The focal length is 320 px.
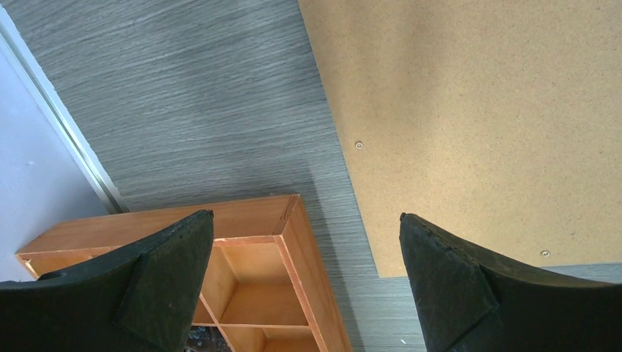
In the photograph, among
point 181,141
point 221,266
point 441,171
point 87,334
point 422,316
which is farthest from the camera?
point 221,266

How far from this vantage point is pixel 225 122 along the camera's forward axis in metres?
0.222

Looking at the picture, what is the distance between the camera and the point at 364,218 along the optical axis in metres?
0.237

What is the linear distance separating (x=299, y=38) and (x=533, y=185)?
0.562 ft

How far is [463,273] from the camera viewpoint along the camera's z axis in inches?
3.43

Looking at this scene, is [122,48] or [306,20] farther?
[122,48]

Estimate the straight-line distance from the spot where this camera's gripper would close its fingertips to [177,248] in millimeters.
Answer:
60

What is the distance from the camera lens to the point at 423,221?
12.5cm

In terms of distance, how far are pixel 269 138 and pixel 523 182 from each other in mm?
167

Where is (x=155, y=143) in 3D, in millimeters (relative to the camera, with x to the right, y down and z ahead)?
(-120, -27, 244)

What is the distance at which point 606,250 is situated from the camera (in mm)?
210

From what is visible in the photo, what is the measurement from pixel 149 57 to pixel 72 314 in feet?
0.633

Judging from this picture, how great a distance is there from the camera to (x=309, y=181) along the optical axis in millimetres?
232

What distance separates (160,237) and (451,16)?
170mm

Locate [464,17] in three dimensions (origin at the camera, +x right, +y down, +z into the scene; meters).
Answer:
(0.079, -0.083, 0.161)

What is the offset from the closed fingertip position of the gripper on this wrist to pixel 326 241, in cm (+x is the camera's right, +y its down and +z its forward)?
(1.5, 3.4, 10.8)

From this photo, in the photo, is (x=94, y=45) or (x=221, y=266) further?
(x=221, y=266)

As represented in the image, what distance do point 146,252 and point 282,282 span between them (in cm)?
20.7

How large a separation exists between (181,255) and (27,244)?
0.279 metres

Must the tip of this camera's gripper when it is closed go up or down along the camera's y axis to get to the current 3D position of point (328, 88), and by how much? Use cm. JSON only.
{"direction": "up", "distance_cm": 7.3}

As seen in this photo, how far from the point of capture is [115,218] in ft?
0.946

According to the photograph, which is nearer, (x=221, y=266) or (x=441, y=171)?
(x=441, y=171)

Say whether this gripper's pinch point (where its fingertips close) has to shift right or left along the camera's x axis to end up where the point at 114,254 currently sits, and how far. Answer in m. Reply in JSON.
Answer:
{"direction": "left", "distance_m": 0.055}

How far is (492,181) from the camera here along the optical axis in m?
0.202

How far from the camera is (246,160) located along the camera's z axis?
0.235 metres

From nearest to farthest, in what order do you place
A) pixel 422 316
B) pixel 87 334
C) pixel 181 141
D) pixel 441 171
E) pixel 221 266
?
pixel 87 334
pixel 422 316
pixel 441 171
pixel 181 141
pixel 221 266

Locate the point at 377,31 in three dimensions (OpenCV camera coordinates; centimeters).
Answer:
(3.7, -8.0, 17.3)
